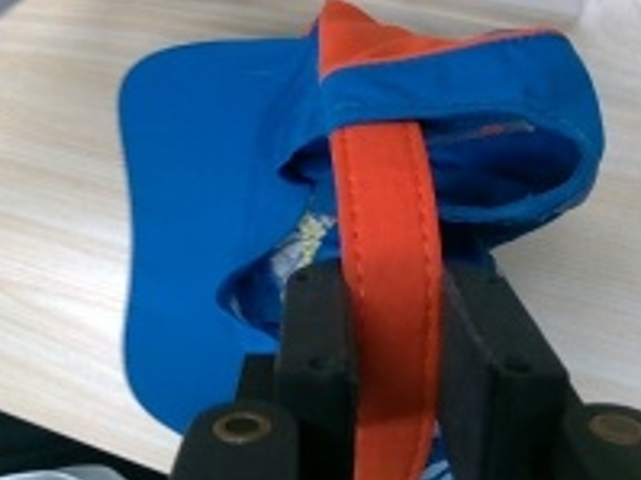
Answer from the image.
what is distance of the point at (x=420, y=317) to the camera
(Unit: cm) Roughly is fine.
11 centimetres

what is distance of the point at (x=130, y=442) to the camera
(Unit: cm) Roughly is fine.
35 centimetres

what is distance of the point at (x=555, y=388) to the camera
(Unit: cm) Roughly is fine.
7 centimetres

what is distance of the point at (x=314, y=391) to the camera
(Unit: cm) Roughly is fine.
8 centimetres

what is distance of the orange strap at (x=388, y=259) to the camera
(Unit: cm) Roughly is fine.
11 centimetres

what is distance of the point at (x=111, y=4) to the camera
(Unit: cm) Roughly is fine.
34 centimetres

